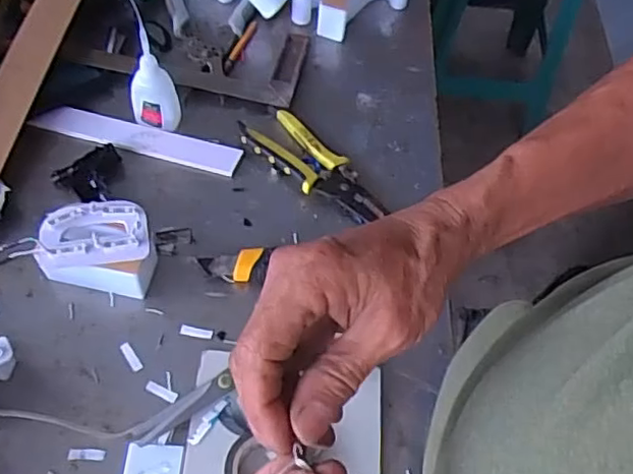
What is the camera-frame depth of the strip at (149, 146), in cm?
60.6
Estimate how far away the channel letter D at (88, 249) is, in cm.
51.5
